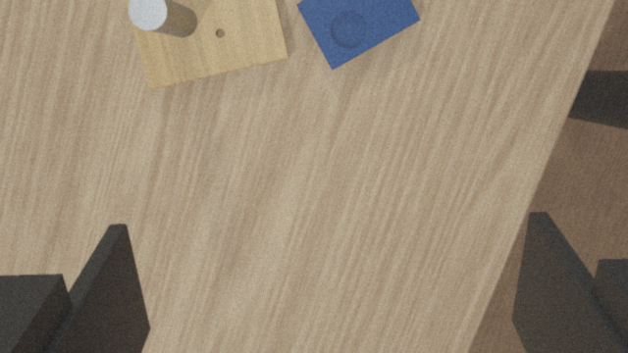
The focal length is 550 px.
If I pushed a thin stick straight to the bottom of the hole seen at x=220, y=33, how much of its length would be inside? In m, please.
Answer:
Approximately 0.007 m
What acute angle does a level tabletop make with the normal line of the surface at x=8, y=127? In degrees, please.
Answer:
Approximately 90 deg
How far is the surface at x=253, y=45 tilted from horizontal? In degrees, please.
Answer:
Approximately 0 deg
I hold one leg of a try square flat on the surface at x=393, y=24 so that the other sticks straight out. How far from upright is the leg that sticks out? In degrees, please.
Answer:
Approximately 0 deg
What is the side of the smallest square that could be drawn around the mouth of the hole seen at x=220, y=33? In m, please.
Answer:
Approximately 0.006 m
